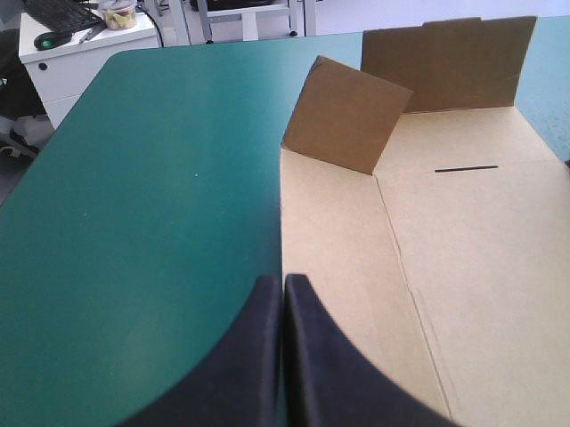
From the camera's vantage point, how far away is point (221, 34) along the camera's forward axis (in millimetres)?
1756

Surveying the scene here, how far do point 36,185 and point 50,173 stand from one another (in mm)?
22

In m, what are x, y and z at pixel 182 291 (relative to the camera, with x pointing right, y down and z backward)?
(-0.077, 0.078, -0.343)

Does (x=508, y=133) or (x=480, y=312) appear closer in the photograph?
(x=480, y=312)

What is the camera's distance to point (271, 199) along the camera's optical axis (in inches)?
16.70

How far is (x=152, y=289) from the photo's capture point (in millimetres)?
347

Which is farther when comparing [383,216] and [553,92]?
[553,92]

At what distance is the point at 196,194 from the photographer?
0.438 metres

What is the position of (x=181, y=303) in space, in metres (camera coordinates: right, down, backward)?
(-0.076, 0.085, -0.334)

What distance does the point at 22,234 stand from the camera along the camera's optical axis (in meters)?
0.409

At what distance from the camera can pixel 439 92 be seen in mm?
483

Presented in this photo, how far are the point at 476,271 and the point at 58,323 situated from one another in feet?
1.031

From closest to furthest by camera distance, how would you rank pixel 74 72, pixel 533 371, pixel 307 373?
pixel 307 373 < pixel 533 371 < pixel 74 72

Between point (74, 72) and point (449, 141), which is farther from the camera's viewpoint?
point (74, 72)

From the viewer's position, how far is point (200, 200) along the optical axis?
43.0 cm

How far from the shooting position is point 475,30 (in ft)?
1.423

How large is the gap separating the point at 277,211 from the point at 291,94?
23.8 centimetres

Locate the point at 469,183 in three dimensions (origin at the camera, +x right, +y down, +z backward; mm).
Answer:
(174, -7, -411)

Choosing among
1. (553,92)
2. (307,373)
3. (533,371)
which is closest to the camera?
(307,373)

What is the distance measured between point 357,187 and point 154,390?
0.232 meters

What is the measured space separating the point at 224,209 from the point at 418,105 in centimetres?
24.7

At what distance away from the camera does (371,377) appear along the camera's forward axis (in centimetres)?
7.1

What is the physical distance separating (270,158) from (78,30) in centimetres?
118.5
